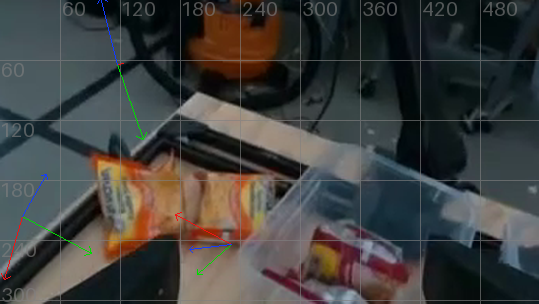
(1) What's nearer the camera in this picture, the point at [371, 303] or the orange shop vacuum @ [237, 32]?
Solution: Looks like the point at [371, 303].
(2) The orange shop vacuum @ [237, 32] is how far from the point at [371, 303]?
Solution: roughly 204 cm
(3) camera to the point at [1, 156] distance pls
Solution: Around 198 cm.
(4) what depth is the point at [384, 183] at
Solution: Approximately 62 cm.
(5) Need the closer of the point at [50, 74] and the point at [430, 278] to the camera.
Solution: The point at [430, 278] is closest.
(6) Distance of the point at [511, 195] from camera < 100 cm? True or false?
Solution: false
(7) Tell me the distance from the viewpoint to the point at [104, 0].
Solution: It's roughly 306 cm from the lens.
